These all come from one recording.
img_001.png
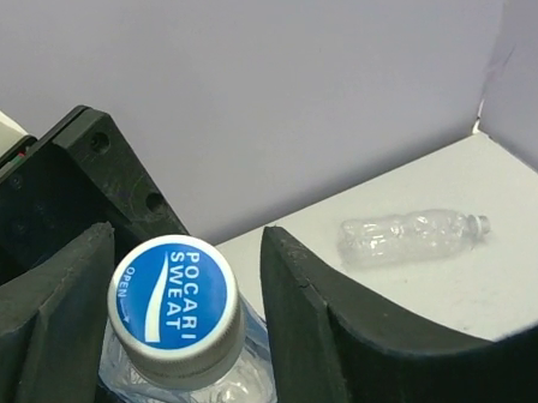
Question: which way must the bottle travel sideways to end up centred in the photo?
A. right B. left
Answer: B

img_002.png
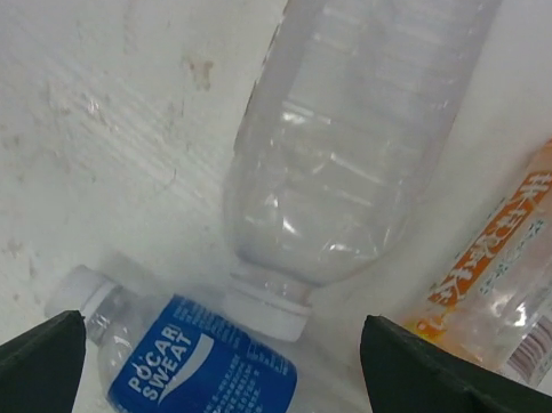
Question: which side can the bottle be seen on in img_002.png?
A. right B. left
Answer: A

